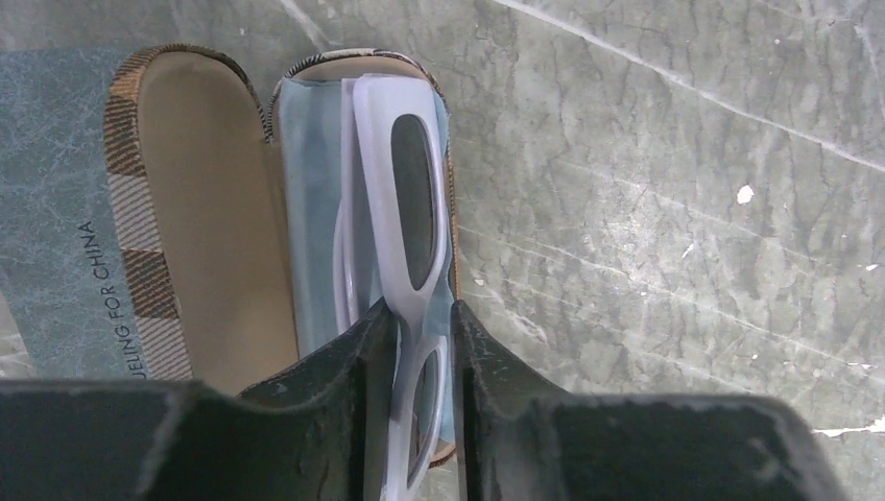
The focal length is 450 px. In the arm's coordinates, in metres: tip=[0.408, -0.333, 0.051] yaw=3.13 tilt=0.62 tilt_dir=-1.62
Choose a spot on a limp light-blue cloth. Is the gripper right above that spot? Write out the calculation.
Limp light-blue cloth: pixel (308, 135)
Spot straight below the gripper: (422, 306)
Gap right in the picture ≈ -0.034 m
Gap up in the picture ≈ 0.055 m
Picture right, in the arm's axes = (cos(yaw), sin(yaw)) = (cos(3.13), sin(3.13)) = (-1.000, 0.012)
Picture up, in the arm's axes = (-sin(yaw), cos(yaw)) = (-0.012, -1.000)
Move = gap right * picture right + gap up * picture up = -0.034 * (-1.000, 0.012) + 0.055 * (-0.012, -1.000) = (0.033, -0.055) m
Goal = tip + move = (0.408, -0.333) + (0.033, -0.055) = (0.441, -0.388) m
Length of the move = sqrt(0.033^2 + (-0.055)^2) = 0.064 m
Lined up (within 0.02 m)? 0.064 >= 0.02, so no
